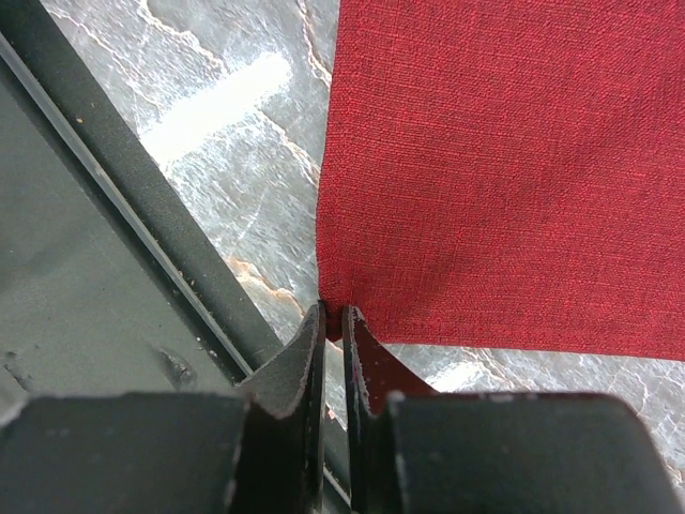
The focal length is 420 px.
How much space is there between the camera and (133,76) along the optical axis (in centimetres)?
13.4

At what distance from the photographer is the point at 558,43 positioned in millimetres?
139

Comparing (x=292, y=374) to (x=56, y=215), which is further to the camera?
(x=56, y=215)

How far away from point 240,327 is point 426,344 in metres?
0.071

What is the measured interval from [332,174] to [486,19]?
71mm

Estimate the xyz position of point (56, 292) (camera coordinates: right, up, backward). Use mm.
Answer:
(-99, -12, -144)

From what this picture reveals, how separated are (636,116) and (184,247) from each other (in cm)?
16.6

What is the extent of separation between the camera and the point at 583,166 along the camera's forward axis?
0.149m

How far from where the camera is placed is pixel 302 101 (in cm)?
14.0

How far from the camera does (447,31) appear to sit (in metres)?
0.136

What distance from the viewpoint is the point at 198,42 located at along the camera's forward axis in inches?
5.25

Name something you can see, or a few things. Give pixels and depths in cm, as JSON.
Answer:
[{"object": "napkin", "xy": [503, 161], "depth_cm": 14.6}, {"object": "black rail", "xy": [128, 205], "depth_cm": 14.3}]

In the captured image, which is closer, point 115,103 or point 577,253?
point 115,103

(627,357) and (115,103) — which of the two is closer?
(115,103)

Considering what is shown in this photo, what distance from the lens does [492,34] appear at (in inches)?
5.39

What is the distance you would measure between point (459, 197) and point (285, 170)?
0.203 feet

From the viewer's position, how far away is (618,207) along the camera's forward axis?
153mm

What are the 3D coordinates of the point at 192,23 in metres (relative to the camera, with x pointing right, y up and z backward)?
(-0.047, 0.075, -0.132)
